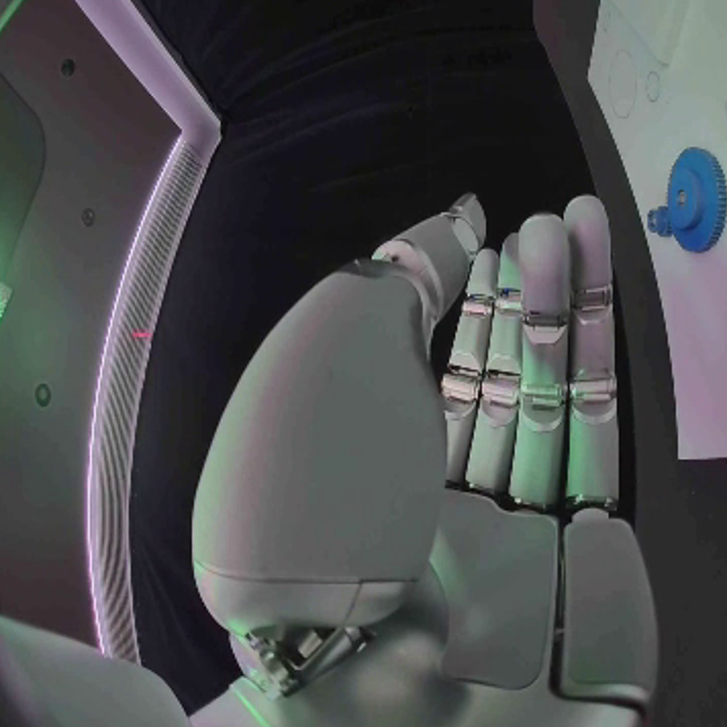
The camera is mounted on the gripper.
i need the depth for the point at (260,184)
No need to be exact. 111 cm
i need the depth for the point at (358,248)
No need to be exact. 80 cm
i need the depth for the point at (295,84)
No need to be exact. 123 cm
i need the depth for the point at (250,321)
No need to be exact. 93 cm
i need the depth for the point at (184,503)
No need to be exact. 89 cm
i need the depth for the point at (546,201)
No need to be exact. 58 cm
